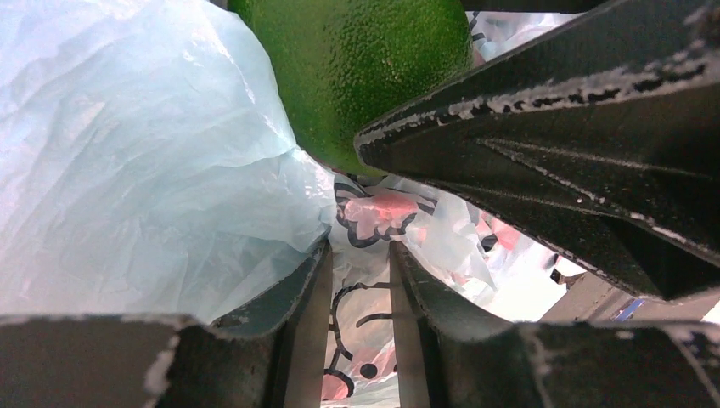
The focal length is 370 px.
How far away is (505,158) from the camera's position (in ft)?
0.253

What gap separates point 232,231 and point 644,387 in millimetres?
107

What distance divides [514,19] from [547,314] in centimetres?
15.6

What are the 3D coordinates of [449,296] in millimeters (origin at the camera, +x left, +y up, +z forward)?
(-20, -22, 90)

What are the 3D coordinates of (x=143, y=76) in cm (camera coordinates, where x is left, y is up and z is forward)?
(6.1, 3.5, 9.9)

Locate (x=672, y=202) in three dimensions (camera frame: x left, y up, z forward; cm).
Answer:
(-5.4, 0.1, 6.4)

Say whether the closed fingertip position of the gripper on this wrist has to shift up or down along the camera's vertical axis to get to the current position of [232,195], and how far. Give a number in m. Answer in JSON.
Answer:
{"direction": "up", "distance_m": 0.021}

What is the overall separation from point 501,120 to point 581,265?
0.044 metres

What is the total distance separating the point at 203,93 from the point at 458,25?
7.5 cm

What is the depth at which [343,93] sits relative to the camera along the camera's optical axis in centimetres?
10.0

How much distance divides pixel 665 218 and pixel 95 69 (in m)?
0.135

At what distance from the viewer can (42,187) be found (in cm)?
10.0

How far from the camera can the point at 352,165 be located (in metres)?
0.117

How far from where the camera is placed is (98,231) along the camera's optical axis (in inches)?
4.22

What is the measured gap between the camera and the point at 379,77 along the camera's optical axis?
99mm

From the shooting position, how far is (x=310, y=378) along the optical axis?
3.36 inches

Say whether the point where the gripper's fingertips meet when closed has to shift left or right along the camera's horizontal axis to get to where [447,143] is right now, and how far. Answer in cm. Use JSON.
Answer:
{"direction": "right", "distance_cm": 2.0}

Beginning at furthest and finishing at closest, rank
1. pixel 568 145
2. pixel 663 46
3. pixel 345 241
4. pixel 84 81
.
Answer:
1. pixel 345 241
2. pixel 84 81
3. pixel 568 145
4. pixel 663 46

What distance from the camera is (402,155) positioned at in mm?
91

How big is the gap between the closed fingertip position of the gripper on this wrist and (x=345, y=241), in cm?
2.2

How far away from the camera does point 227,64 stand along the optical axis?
3.92 inches

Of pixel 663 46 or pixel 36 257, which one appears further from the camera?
pixel 36 257

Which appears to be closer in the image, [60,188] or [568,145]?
[568,145]

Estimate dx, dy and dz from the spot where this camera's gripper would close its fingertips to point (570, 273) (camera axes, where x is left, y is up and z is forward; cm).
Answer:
(-11.8, -2.0, 5.9)

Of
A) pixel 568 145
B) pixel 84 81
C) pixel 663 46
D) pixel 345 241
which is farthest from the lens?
pixel 345 241

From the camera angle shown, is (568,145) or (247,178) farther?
(247,178)

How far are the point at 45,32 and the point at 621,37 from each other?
0.125 metres
